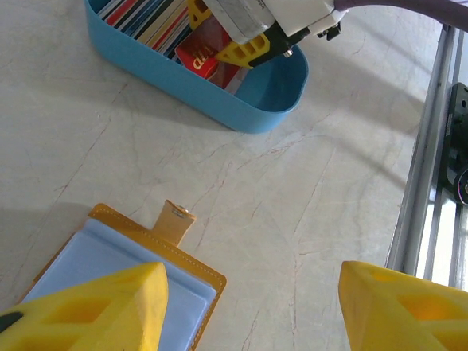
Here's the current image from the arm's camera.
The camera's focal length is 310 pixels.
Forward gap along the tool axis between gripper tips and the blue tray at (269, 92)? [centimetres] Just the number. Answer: 23.8
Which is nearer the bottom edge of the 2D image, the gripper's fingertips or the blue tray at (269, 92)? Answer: the gripper's fingertips
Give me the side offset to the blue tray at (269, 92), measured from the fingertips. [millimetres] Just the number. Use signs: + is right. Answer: 19
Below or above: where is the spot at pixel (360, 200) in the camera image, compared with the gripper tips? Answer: above
